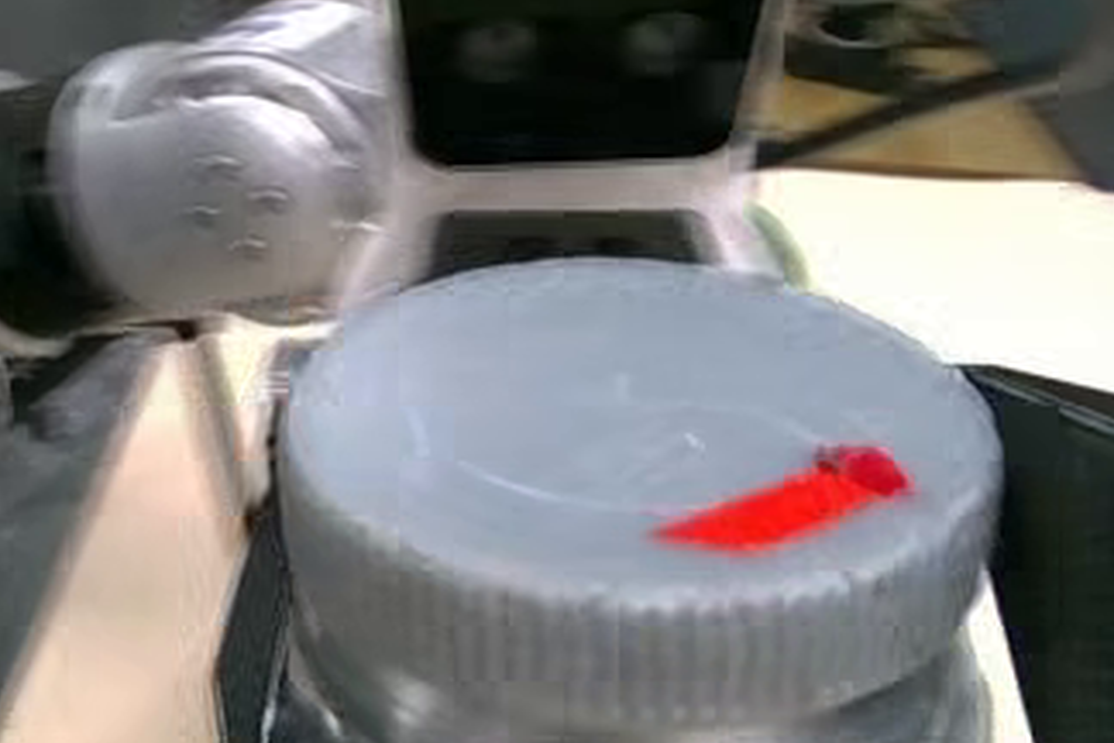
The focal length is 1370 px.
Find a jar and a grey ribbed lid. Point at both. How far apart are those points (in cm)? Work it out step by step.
Jar: at (641, 531), depth ≈ 7.9 cm
Grey ribbed lid: at (503, 435), depth ≈ 8.9 cm
Offset in the image plane ≈ 0.8 cm
Depth offset = 8.9 - 7.9 = 1.0 cm
Straight-line distance = sqrt(offset in the image plane^2 + depth offset^2) = sqrt(0.8^2 + 1.0^2) = 1.3 cm
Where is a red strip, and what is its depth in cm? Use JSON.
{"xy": [854, 479], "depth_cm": 8.4}
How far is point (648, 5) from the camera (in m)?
0.138
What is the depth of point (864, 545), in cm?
7.8
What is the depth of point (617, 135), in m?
0.155
